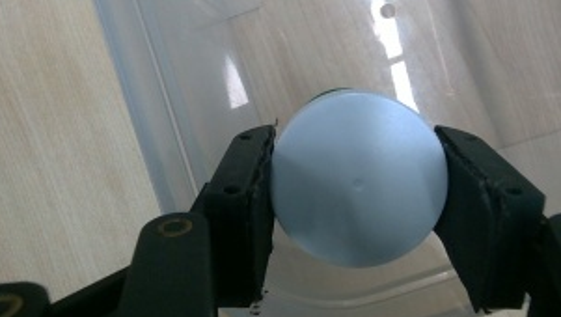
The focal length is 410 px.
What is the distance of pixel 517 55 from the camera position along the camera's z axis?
164 millimetres

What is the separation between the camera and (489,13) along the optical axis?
16.3cm

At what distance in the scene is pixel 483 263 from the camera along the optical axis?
73 mm

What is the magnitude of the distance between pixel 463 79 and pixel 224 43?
4.15 inches

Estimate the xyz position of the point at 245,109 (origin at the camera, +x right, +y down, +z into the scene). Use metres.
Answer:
(-0.015, -0.022, 0.180)

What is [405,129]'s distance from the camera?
8.6 cm

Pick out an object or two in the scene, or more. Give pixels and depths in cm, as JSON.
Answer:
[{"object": "white ball", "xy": [356, 179], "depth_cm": 8.7}]

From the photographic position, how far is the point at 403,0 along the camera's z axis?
167 millimetres

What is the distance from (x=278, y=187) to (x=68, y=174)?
14.2cm

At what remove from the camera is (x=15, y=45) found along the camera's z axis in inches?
7.46

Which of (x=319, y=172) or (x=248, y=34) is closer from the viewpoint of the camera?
(x=319, y=172)

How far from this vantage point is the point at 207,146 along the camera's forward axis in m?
0.185

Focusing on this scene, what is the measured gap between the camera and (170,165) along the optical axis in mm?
188

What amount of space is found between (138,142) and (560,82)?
188 mm

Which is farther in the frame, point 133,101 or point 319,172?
point 133,101

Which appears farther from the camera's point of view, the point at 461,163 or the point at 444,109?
the point at 444,109

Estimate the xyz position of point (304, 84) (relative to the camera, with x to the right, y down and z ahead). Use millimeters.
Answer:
(11, -32, 176)

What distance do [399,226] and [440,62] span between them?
0.108 m
